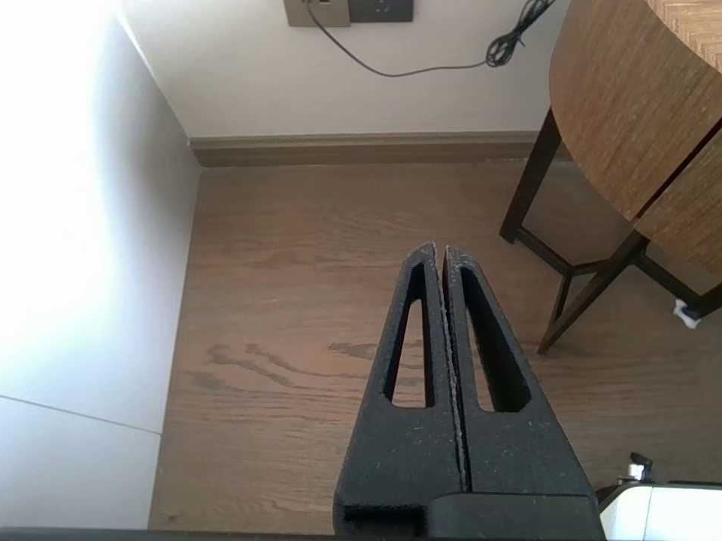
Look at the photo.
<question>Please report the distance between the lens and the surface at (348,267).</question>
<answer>Depth: 35.8 in.</answer>
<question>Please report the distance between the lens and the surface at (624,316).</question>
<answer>Depth: 33.1 in.</answer>
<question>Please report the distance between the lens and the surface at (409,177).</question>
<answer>Depth: 38.5 in.</answer>
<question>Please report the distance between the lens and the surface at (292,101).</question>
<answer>Depth: 33.9 in.</answer>
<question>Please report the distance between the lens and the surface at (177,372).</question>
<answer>Depth: 33.5 in.</answer>
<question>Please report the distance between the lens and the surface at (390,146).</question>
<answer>Depth: 37.4 in.</answer>
